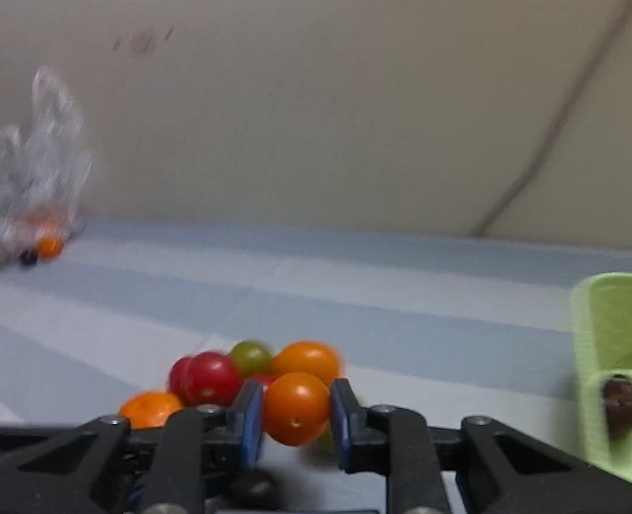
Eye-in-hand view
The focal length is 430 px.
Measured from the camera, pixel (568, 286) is 11 inches away.
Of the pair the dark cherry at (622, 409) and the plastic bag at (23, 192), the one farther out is the plastic bag.
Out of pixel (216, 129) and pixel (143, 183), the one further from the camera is pixel (143, 183).
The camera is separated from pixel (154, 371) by 10 inches.
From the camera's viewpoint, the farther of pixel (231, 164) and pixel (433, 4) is pixel (231, 164).
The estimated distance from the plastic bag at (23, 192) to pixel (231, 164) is 11 inches.
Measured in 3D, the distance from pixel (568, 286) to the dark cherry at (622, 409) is 6 inches.
